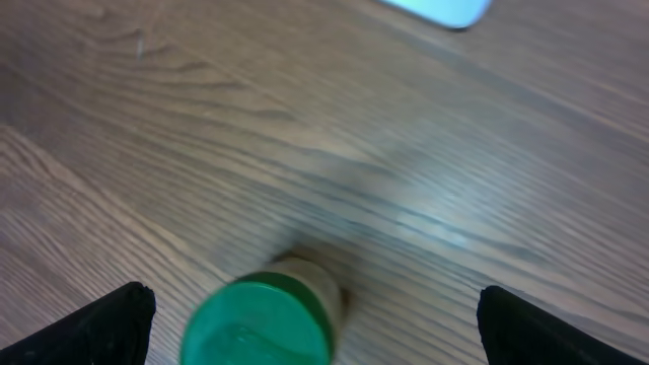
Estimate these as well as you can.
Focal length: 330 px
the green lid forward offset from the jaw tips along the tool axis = 2.8 centimetres
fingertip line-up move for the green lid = 2.6 centimetres left / 4.1 centimetres down
